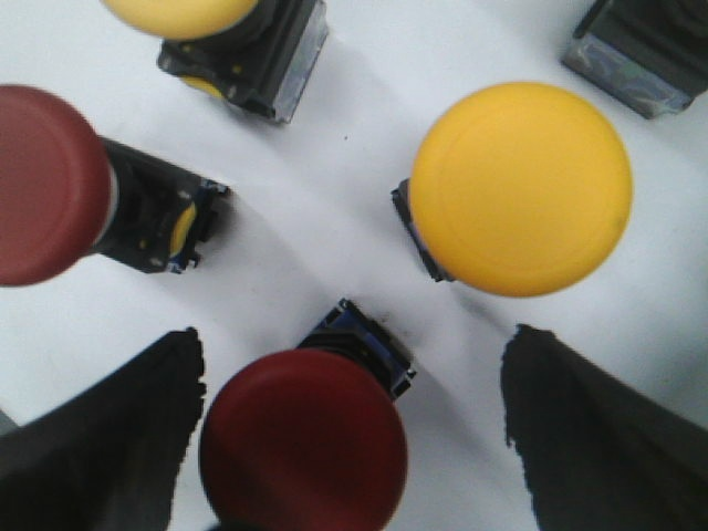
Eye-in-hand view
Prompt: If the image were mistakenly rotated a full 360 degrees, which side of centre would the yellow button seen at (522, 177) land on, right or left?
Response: Right

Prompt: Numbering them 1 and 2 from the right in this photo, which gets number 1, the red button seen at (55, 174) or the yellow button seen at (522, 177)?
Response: The yellow button

